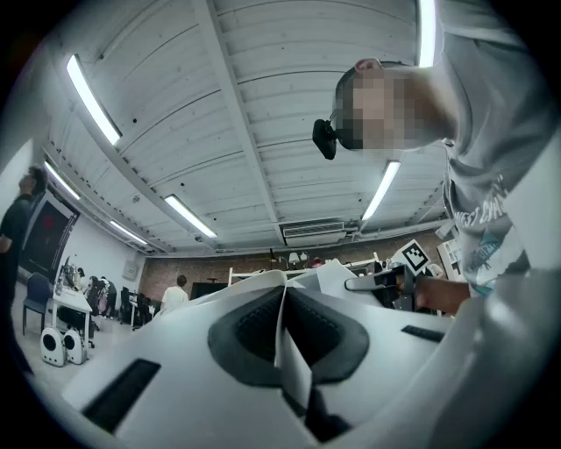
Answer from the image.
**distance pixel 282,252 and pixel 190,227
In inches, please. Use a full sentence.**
From pixel 282,252 to pixel 190,227 it is 89.8 inches.

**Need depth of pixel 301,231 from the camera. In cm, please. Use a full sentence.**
Pixel 301,231 is at a depth of 272.7 centimetres.

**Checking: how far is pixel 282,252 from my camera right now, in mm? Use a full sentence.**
Pixel 282,252 appears at a camera distance of 3283 millimetres.

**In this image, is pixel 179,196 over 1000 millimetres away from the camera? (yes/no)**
Yes

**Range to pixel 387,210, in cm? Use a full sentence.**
The z-distance from the camera to pixel 387,210 is 258.7 centimetres.

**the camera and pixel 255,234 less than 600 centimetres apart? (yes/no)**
Yes

